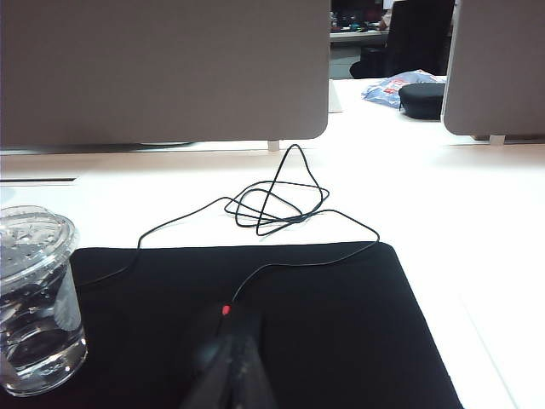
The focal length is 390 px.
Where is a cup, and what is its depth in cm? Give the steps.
Pixel: (43, 336)
Edges: (43, 208), (43, 392)
Apparent size = 392 − 208 = 184 px
Real size ≈ 13.0 cm
Distance = focal length × real size ÷ apparent size = 390 × 13.0 ÷ 184 = 27.6 cm
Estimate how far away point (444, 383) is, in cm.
26.8
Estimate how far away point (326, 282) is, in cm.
37.0
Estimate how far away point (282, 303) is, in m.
0.347
